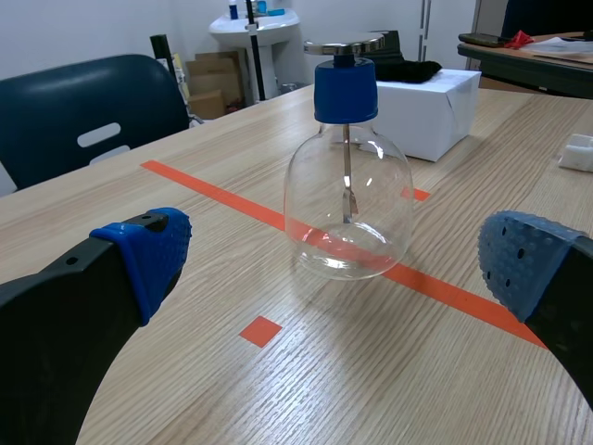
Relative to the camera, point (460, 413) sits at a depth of 187 mm.
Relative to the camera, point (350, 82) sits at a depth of 199 mm.
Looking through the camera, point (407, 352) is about 219 mm away.
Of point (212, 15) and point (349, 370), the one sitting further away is point (212, 15).
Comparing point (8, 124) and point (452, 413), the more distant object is point (8, 124).
